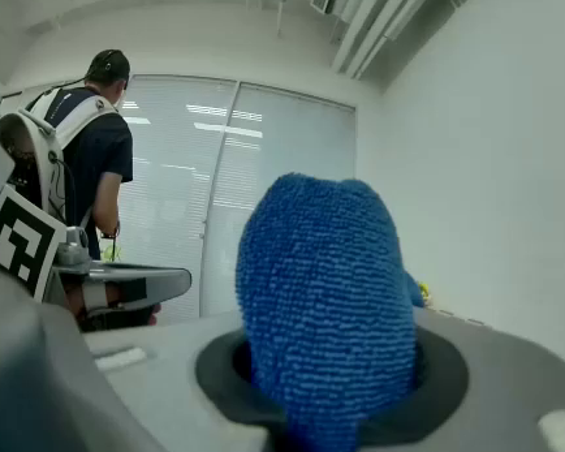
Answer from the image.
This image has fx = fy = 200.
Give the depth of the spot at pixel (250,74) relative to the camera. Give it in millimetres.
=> around 1485 millimetres
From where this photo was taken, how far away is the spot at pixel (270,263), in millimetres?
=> around 66 millimetres
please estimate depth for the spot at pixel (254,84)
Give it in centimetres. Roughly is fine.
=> around 148 centimetres
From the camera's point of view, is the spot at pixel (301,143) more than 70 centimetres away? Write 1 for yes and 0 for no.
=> 1
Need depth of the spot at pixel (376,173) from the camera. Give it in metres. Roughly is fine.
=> around 1.50 metres
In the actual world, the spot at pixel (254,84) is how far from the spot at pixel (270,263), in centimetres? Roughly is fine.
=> around 189 centimetres
